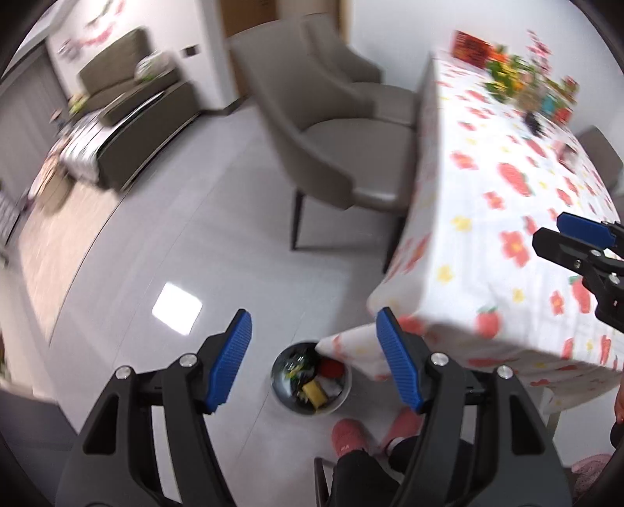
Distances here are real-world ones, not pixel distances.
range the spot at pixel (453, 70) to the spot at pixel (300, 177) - 708 millimetres
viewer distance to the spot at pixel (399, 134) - 779 millimetres
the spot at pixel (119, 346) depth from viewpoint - 843 millimetres
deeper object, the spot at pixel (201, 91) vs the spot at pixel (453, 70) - the spot at pixel (201, 91)
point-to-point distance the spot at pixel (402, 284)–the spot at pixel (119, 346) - 1308 millimetres
